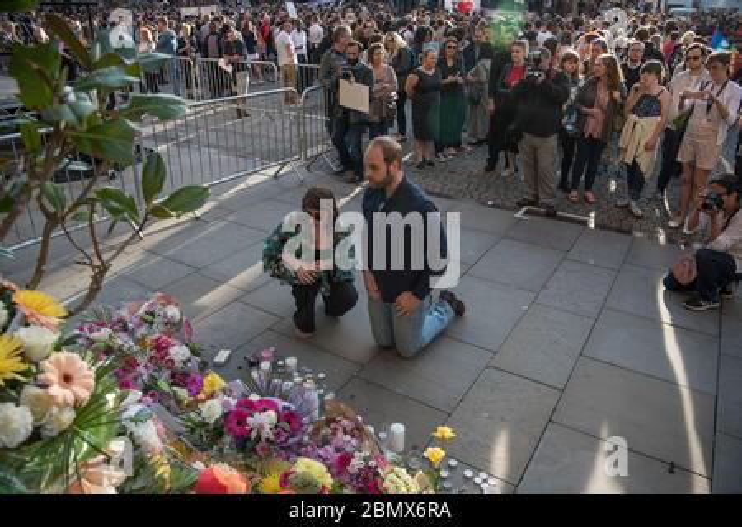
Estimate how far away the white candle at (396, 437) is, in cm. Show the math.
Edge pixels: (397, 422), (397, 453)
Physical size ≈ 17.4 cm
Size in the image = 453 - 422 = 31 px
Focal length ≈ 590 px
Depth = focal length × physical size / size in the image = 590 × 17.4 / 31 = 331.2 cm
